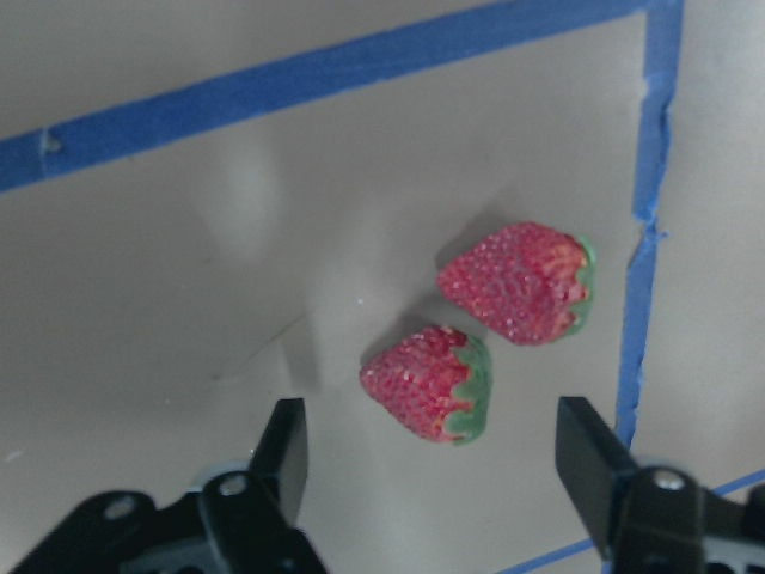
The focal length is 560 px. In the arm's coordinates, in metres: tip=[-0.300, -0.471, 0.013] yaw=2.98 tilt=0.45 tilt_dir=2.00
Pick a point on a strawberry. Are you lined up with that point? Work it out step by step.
Strawberry: pixel (432, 382)
Going straight down, the gripper lands at: (432, 420)
Error right in the image: about -0.002 m
Error up in the image: about 0.021 m
Image right, in the arm's axes = (cos(yaw), sin(yaw)) = (cos(2.98), sin(2.98)) = (-0.987, 0.161)
Image up, in the arm's axes = (-sin(yaw), cos(yaw)) = (-0.161, -0.987)
Move = error right * image right + error up * image up = -0.002 * (-0.987, 0.161) + 0.021 * (-0.161, -0.987) = (-0.001, -0.021) m
Target = tip + move = (-0.300, -0.471) + (-0.001, -0.021) = (-0.301, -0.492) m
Distance to move = sqrt((-0.001)^2 + (-0.021)^2) = 0.021 m
Lined up (within 0.02 m)? 0.021 >= 0.02, so no
